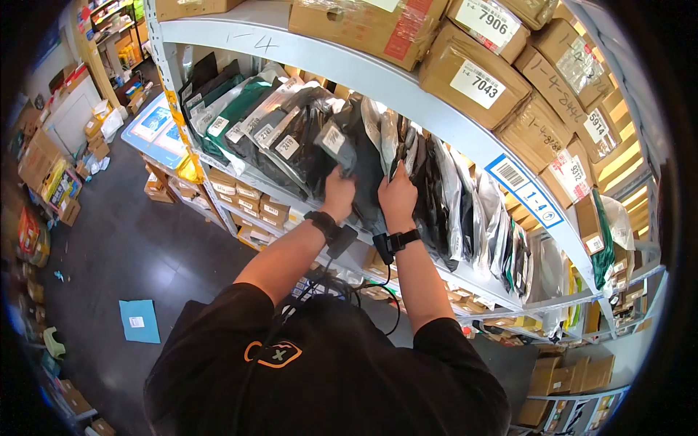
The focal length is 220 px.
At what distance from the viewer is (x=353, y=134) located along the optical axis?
0.494 metres

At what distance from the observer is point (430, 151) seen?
21.57 inches

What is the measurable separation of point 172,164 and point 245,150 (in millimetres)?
417

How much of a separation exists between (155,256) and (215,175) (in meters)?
0.996

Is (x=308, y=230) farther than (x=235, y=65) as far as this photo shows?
No

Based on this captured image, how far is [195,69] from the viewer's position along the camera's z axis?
41.7 centimetres

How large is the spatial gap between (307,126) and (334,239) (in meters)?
0.302

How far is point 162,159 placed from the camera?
0.651 metres

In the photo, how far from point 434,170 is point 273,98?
460 mm

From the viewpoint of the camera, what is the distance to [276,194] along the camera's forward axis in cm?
60.0

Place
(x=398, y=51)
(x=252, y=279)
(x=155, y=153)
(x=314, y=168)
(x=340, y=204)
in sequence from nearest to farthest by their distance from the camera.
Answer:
(x=398, y=51) → (x=252, y=279) → (x=340, y=204) → (x=314, y=168) → (x=155, y=153)

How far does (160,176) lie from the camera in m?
1.000

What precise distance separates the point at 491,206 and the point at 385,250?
0.448 metres

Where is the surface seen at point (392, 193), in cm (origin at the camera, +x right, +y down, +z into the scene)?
(11.9, -4.7, 44.7)

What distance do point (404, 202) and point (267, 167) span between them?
0.334 meters

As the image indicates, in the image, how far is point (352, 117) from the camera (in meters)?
0.491

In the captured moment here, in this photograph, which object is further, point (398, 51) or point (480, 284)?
point (480, 284)

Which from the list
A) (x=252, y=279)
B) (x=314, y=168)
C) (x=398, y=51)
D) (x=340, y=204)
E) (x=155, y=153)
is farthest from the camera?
(x=155, y=153)

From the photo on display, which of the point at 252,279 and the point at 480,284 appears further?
the point at 480,284

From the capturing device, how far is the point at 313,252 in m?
0.411

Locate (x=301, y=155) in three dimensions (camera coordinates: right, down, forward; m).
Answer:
(-0.078, -0.145, 0.514)

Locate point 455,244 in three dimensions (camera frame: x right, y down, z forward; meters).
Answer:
(0.292, 0.067, 0.480)

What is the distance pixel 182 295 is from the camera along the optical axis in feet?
3.739
